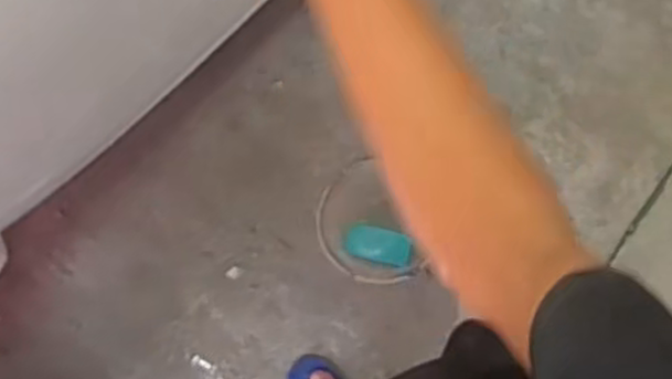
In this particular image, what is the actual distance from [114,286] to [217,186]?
0.256 meters

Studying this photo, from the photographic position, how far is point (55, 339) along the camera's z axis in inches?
63.54

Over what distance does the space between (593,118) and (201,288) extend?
80.6 centimetres

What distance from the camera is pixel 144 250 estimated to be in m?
1.603

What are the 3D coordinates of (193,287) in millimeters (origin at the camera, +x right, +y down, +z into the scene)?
(-252, 181, 1613)

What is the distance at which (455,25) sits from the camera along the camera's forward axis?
1.539 m

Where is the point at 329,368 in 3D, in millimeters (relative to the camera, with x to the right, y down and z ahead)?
(-6, 335, 1580)

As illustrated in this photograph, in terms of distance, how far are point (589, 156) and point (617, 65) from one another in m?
0.185

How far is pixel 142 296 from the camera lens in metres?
1.614

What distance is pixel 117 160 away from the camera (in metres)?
1.577

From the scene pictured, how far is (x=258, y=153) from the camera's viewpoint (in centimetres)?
159.3

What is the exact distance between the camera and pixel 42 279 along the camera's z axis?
1.602m

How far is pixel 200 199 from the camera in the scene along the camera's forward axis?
1.597 metres

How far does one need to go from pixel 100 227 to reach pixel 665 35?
3.604ft

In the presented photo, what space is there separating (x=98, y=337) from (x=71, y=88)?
98.8 cm

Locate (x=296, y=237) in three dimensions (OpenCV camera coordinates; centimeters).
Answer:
(-6.8, 8.9, 160.5)

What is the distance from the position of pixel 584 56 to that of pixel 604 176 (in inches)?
9.28

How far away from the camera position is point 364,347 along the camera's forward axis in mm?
1572
